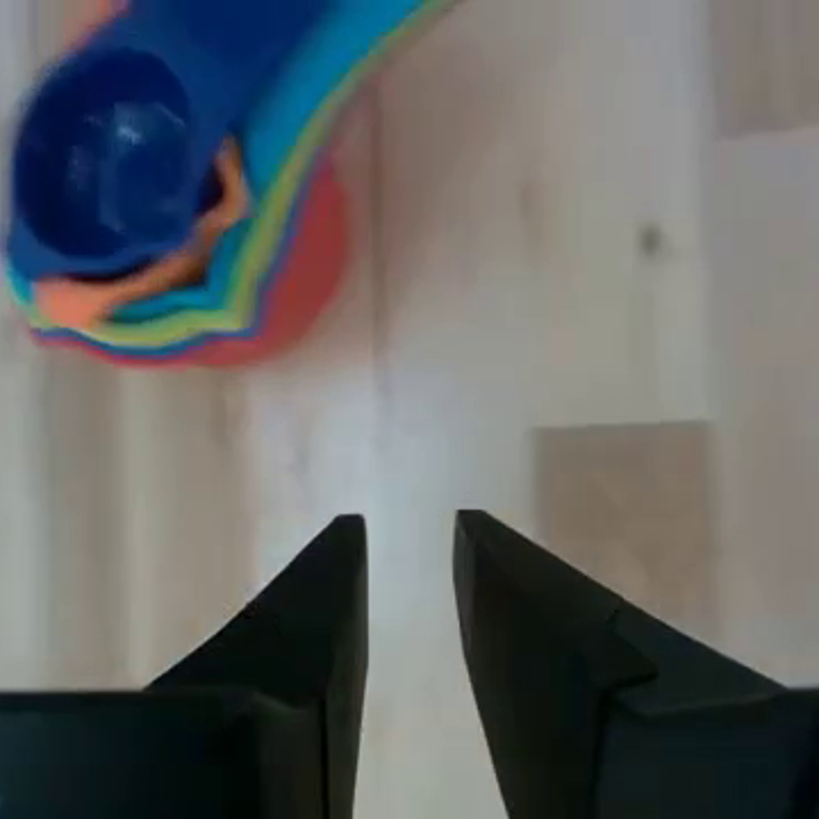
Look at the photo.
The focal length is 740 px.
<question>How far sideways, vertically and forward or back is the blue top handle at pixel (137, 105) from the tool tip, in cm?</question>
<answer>6.0 cm left, 6.6 cm up, 9.7 cm forward</answer>
